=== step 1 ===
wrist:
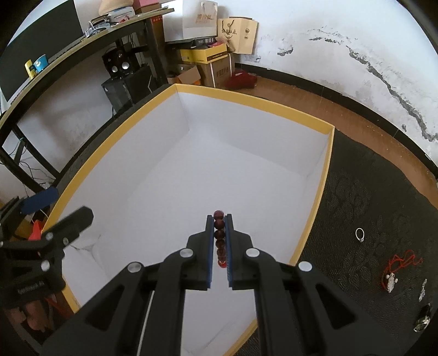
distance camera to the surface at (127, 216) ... 0.235 meters
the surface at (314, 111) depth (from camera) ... 1.022 meters
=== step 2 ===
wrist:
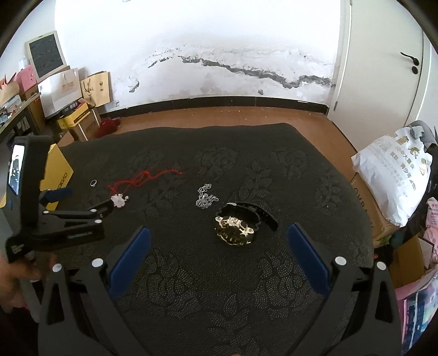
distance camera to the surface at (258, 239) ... 0.234 meters
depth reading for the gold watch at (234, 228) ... 0.207 meters
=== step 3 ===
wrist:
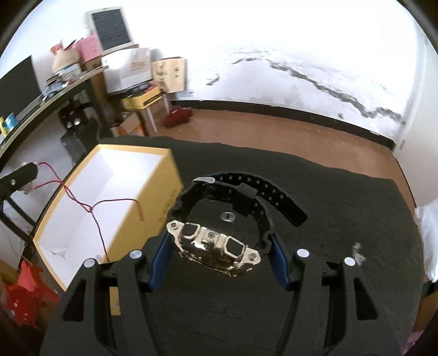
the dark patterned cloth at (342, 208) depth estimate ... 0.296 meters
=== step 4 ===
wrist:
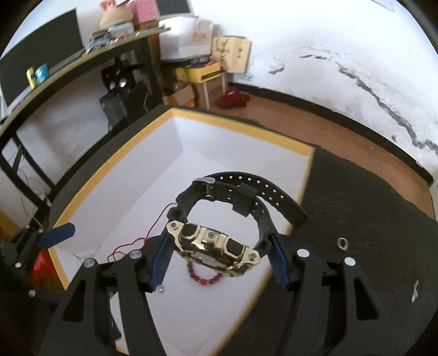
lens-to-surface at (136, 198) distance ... 0.282 meters
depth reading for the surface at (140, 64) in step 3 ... 1.061 meters
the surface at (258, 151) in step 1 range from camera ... 0.255 meters
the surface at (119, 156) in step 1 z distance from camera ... 0.209 meters
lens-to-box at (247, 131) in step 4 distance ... 0.226 meters
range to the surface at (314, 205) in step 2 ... 0.267 meters
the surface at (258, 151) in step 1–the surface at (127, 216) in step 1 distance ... 0.232 meters
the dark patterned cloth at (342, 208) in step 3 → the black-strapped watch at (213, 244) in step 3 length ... 0.352 meters
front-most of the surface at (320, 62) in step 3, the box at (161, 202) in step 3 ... the box at (161, 202) in step 3
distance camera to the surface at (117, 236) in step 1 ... 0.218 meters
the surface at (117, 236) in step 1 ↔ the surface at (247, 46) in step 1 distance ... 1.500 meters
